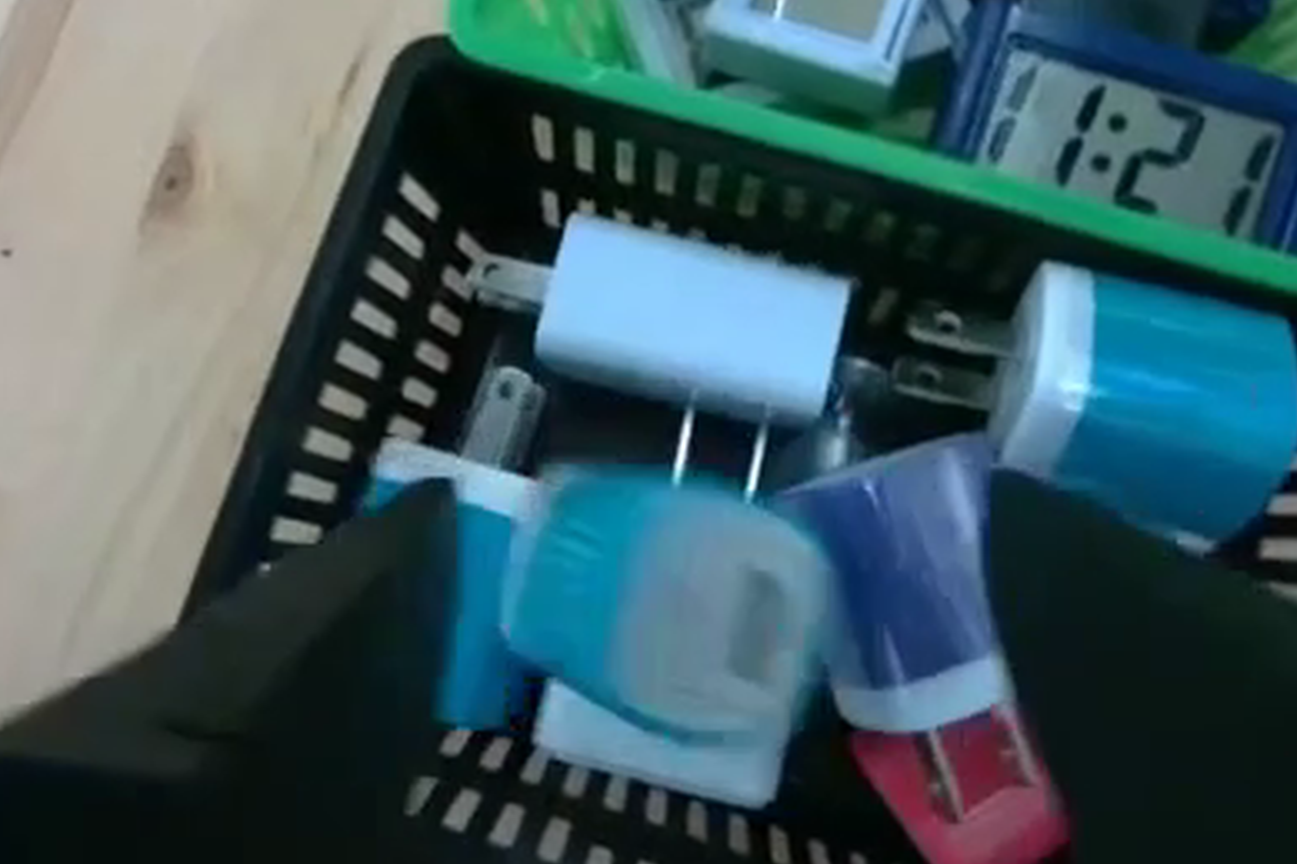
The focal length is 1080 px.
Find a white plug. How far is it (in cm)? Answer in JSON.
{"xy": [691, 318], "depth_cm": 16.7}
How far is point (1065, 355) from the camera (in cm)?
14.5
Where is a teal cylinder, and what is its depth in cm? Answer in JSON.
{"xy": [1151, 388], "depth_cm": 14.2}
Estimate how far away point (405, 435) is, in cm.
17.8
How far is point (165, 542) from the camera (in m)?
0.20
